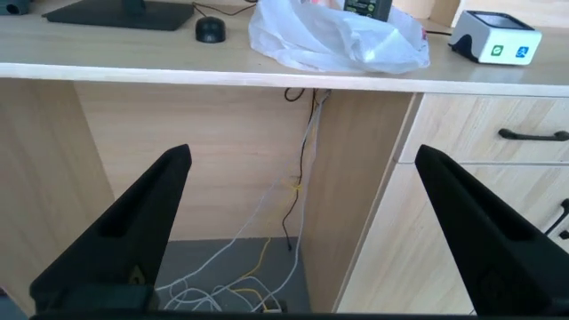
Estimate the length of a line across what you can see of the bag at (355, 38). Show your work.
True size ≈ 29.2 cm
Edges: (249, 31), (427, 44)
Size in the image = sqrt((427 - 249)^2 + (44 - 31)^2) = 178 px
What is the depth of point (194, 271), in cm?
109.6
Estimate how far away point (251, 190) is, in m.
1.06
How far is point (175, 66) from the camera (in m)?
0.37
